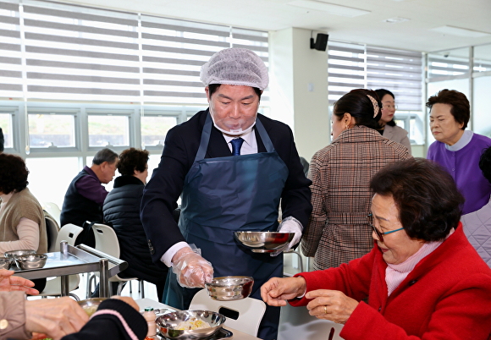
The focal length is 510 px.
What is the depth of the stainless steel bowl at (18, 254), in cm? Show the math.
Endpoints: (4, 256), (35, 250)
True span ~ 15.5 cm
Span in pixels = sqrt((35 - 4)**2 + (256 - 250)**2) = 32 px
Distance = focal length * true span / span in pixels = 510 * 15.5 / 32 = 247.0 cm
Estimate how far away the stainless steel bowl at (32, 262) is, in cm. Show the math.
Endpoints: (14, 262), (47, 259)
True span ~ 14.5 cm
Span in pixels = sqrt((47 - 14)**2 + (262 - 259)**2) = 33 px
Distance = focal length * true span / span in pixels = 510 * 14.5 / 33 = 224.1 cm
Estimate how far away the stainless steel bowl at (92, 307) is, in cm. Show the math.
Endpoints: (87, 314), (107, 298)
True span ~ 6.1 cm
Span in pixels = sqrt((107 - 87)**2 + (314 - 298)**2) = 26 px
Distance = focal length * true span / span in pixels = 510 * 6.1 / 26 = 119.7 cm
